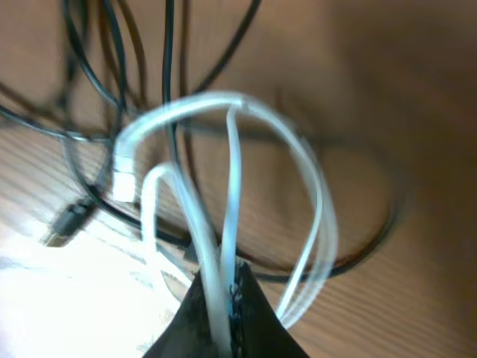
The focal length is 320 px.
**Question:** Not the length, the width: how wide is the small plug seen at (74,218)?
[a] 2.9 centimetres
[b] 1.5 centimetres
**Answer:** [b] 1.5 centimetres

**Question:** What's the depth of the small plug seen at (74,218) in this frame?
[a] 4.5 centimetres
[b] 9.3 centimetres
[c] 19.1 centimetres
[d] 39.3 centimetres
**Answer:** [c] 19.1 centimetres

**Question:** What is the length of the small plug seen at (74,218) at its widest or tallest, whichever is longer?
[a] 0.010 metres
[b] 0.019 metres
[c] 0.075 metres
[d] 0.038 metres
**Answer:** [d] 0.038 metres

